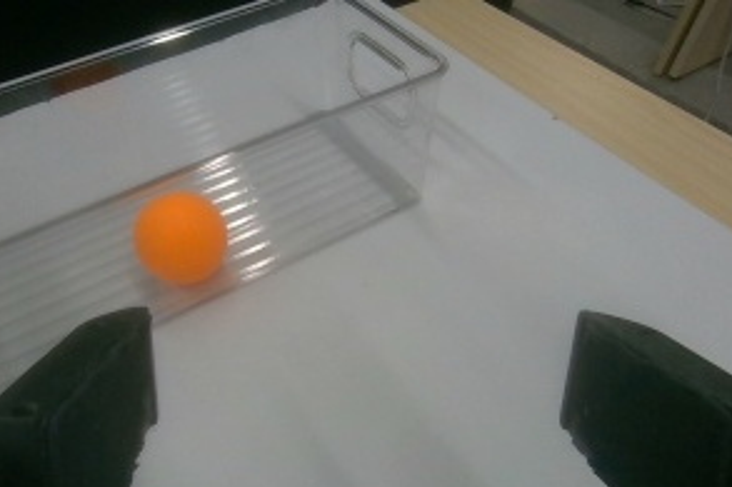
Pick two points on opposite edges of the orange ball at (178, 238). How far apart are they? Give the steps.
Actual span ≈ 3.7 cm
Edges: (136, 238), (226, 238)
Span in pixels = 226 − 136 = 90 px
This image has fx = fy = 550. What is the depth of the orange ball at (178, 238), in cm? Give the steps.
Distance = focal length × actual span ÷ span in pixels = 550 × 3.7 ÷ 90 = 22.6 cm
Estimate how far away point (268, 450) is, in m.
0.204
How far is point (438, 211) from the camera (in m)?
0.274
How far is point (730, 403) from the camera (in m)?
0.067
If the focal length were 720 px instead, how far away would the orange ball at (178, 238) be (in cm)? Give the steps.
Distance = focal length × actual span ÷ span in pixels = 720 × 3.7 ÷ 90 = 29.6 cm
